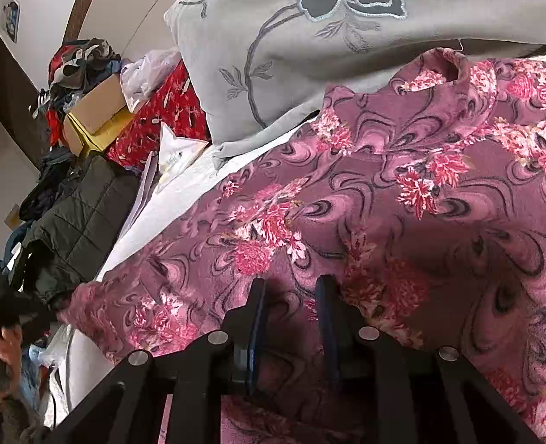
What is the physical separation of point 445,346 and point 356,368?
3.2 centimetres

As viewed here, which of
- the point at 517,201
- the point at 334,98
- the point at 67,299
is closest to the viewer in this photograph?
the point at 517,201

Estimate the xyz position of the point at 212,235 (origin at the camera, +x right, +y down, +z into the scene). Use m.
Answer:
(-0.040, 0.009, 0.171)

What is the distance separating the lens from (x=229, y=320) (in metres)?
0.091

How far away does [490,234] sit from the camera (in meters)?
0.077

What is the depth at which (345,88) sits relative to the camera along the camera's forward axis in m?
0.173

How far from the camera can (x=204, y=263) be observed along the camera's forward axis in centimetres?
15.2

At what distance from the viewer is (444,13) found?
0.129 m

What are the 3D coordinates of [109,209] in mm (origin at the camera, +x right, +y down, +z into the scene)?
(-372, -27, 525)

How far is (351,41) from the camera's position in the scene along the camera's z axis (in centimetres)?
18.2

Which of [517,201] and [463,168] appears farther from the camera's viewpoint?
[463,168]

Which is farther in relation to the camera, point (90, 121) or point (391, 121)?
point (90, 121)

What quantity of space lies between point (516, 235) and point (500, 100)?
92 millimetres

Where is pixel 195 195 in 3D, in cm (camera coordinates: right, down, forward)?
(-9.9, -3.3, 33.2)

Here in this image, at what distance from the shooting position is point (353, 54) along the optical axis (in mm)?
192

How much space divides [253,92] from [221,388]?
0.275 metres

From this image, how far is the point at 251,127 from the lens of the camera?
0.305 metres

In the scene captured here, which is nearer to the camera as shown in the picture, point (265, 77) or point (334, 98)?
point (334, 98)

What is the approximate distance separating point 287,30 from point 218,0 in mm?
109

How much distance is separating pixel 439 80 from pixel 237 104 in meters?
0.220

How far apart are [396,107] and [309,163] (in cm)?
6.7

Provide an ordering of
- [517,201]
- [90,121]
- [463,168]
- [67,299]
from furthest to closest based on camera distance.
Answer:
1. [90,121]
2. [67,299]
3. [463,168]
4. [517,201]

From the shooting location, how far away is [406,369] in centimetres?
5.8
